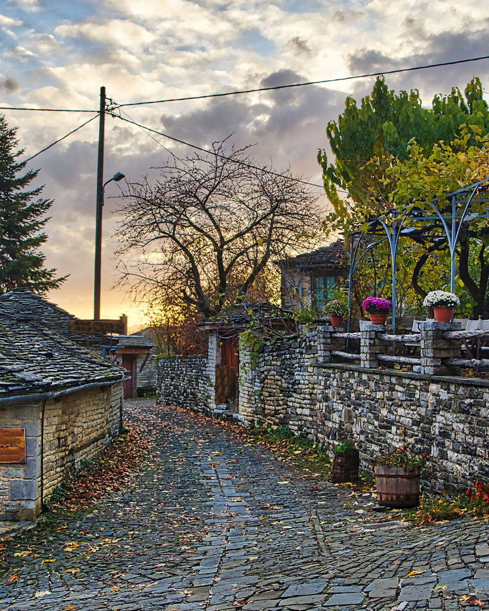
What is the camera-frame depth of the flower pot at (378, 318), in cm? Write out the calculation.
Edges: (368, 313), (387, 313)
True span parallel to the image plane ≈ 36.7 cm
Apparent span = 387 - 368 = 19 px
Focal length ≈ 590 px
Distance = focal length * true span / apparent span = 590 * 36.7 / 19 = 1139.6 cm
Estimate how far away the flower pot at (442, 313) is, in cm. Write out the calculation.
Edges: (433, 312), (453, 312)
True span parallel to the image plane ≈ 29.2 cm
Apparent span = 453 - 433 = 20 px
Distance = focal length * true span / apparent span = 590 * 29.2 / 20 = 861.4 cm
